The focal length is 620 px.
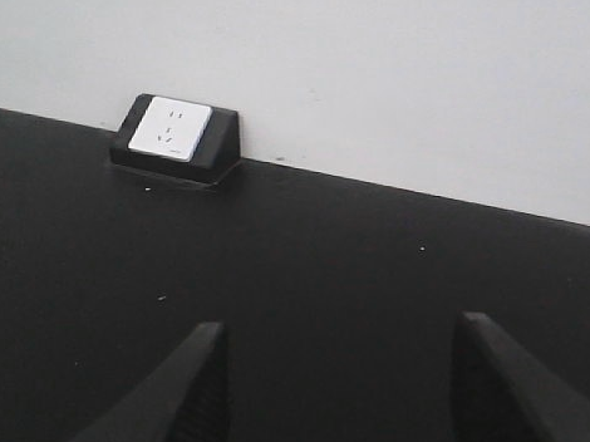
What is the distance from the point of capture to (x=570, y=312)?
0.609 meters

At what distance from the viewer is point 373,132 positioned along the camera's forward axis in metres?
0.786

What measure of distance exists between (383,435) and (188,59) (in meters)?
0.552

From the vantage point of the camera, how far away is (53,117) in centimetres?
96.3

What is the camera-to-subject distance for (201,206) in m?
0.759

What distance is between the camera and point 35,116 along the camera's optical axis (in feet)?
3.179

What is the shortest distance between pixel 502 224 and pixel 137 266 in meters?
0.423

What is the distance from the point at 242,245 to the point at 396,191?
0.230 m

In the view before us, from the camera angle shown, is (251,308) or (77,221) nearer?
(251,308)

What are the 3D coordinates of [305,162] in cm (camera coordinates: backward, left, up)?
(-84.5, -1.5, 7.9)

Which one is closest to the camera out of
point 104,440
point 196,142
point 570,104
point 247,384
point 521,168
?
point 104,440

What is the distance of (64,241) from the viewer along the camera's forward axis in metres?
0.690

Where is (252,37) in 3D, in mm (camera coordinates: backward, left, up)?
(-779, 51, 229)

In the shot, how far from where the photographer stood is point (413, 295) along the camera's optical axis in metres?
0.623

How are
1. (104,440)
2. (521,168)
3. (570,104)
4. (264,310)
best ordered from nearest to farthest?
(104,440) < (264,310) < (570,104) < (521,168)

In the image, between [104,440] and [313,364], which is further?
[313,364]

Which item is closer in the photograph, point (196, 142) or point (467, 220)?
point (467, 220)

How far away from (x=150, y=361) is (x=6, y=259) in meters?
0.222

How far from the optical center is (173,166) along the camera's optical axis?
805 millimetres

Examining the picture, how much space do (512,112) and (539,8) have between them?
0.119 metres

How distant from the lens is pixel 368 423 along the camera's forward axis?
0.489 meters

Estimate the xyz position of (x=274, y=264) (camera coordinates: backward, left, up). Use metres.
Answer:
(-0.661, 0.021, -0.046)

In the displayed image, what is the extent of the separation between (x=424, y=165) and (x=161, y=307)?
0.374 metres
